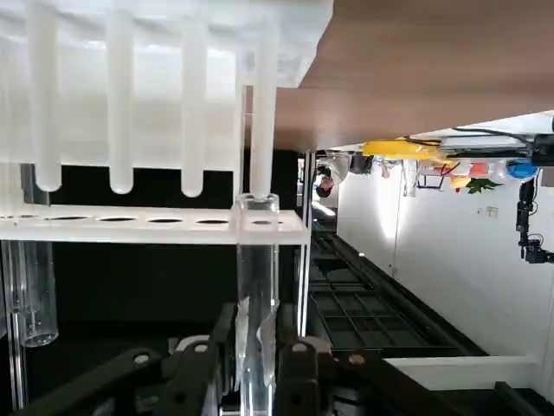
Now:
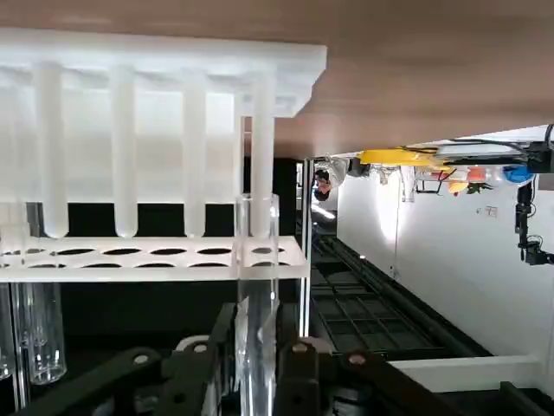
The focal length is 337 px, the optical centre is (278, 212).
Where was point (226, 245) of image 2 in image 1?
[224, 217]
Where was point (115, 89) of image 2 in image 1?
[112, 38]
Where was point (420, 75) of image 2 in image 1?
[429, 39]
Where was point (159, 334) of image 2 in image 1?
[157, 324]
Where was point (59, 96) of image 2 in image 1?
[53, 44]
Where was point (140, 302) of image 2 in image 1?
[138, 291]
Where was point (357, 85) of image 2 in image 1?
[364, 51]
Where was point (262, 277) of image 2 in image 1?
[262, 242]
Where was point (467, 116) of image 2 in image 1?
[474, 97]
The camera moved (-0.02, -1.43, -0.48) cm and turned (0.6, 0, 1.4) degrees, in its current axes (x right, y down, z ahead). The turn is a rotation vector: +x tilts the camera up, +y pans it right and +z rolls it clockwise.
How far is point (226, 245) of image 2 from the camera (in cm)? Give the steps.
Same point in image 1: (224, 217)
Lens distortion: small
With the camera's turn undone = (224, 217) rotated by (-0.6, 0, -1.4) degrees = (224, 222)
Parallax in y = 222 - 245 = -23 px
Pixels from centre = 222 - 212 = 10 px
Depth = (focal length * move down - pixels from centre * move ahead) / parallax = (337 * (-1.43) - 10 * (-0.48)) / (-23) = (-481.91 - (-4.8)) / (-23) = -477.11 / (-23) = 20.7 cm
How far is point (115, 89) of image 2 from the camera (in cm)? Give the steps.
Same point in image 1: (112, 38)
Lens distortion: small
With the camera's turn undone = (112, 38) rotated by (-0.6, 0, -1.4) degrees = (109, 47)
Parallax in y = 47 - 89 = -42 px
Pixels from centre = 47 - 212 = -165 px
Depth = (focal length * move down - pixels from centre * move ahead) / parallax = (337 * (-1.43) - (-165) * (-0.48)) / (-42) = (-481.91 - 79.2) / (-42) = -561.11 / (-42) = 13.4 cm
